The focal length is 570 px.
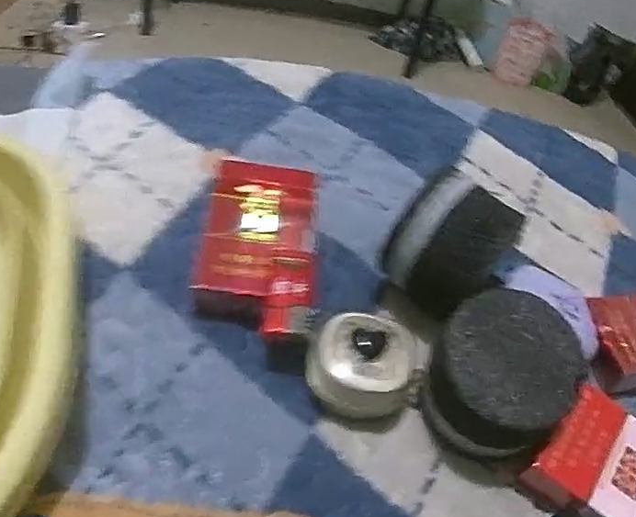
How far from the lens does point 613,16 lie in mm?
2069

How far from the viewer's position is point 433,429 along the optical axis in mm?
253

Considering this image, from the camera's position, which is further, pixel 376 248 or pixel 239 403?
pixel 376 248

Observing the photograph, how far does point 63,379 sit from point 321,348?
0.110m

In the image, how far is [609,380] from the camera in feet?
0.925

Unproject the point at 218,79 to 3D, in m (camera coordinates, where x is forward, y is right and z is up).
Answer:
(0.422, -0.076, 0.142)

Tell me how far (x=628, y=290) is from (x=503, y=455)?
0.191 m

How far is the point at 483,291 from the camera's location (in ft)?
0.808

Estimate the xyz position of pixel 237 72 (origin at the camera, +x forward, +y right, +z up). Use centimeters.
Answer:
(43.4, -6.2, 15.1)

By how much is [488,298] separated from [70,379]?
0.181 m

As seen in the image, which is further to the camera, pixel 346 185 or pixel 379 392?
pixel 346 185

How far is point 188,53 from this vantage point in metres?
1.566

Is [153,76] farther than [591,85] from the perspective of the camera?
No

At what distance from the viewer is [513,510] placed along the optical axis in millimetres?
229

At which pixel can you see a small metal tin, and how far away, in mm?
(363, 365), 242 mm

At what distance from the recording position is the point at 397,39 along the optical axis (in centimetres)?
191.1

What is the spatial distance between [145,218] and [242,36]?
1604mm

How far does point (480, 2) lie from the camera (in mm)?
1939
